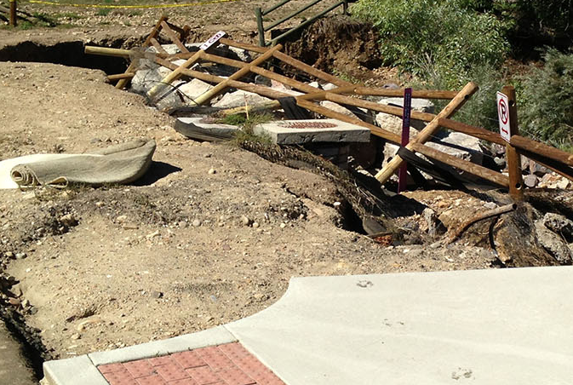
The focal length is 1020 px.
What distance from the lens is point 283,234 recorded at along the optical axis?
8.30 metres

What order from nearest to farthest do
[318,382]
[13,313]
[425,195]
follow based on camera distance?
[318,382]
[13,313]
[425,195]

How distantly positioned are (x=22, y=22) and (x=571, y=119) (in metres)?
15.7

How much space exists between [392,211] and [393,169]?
612 mm

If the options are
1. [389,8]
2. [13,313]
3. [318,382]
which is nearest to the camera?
[318,382]

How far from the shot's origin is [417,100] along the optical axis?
54.5 ft

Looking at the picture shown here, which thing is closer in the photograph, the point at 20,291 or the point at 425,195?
the point at 20,291

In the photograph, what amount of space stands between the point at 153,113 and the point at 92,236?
5927 millimetres

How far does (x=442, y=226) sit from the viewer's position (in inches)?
393

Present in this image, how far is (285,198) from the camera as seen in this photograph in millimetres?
9085

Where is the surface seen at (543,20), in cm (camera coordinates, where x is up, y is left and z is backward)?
(374, -555, -2169)

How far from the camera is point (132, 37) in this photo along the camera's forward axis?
2331cm

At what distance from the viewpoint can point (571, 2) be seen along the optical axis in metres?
21.0

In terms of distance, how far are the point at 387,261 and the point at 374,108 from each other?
4.73 metres

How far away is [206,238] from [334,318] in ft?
7.33

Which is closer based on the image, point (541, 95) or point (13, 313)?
point (13, 313)

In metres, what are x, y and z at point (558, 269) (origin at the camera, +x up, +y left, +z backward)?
(-0.51, -1.81, -6.61)

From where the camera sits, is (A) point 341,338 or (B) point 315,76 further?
(B) point 315,76

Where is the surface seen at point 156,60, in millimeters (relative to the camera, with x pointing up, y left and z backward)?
(2162, 2104, -17157)

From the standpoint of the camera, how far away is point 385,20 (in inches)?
852

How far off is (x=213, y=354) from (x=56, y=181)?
4.06 metres

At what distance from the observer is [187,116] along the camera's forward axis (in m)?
13.6

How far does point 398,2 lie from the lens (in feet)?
70.7
